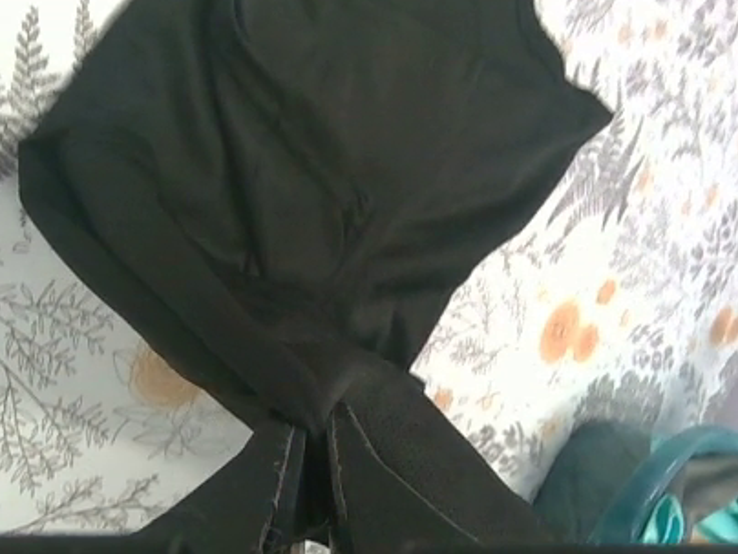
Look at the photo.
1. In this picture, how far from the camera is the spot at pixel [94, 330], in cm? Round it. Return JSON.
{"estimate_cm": 26}
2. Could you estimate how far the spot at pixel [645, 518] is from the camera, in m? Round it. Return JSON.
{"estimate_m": 0.46}
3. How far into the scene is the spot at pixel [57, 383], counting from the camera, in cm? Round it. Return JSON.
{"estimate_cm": 26}
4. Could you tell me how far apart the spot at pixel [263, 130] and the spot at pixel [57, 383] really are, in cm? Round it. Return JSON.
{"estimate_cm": 12}
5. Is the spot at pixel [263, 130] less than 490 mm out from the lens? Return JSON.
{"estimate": true}
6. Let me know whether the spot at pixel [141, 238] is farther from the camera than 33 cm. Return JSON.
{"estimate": false}
